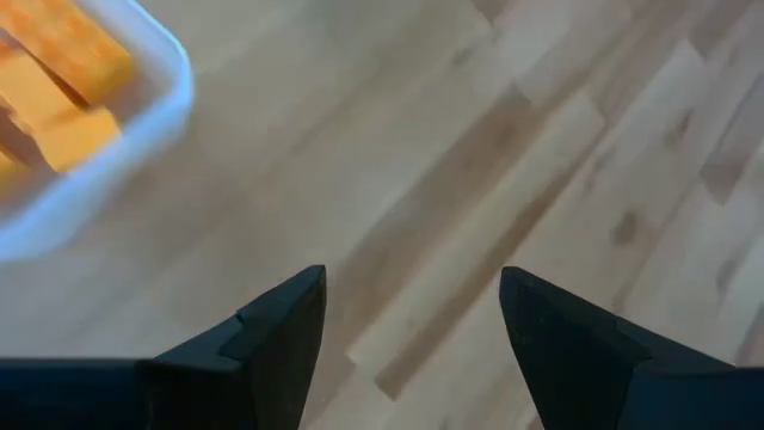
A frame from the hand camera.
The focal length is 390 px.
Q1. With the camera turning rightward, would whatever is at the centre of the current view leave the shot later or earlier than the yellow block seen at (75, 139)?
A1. later

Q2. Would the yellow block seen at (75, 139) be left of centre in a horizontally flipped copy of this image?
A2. no

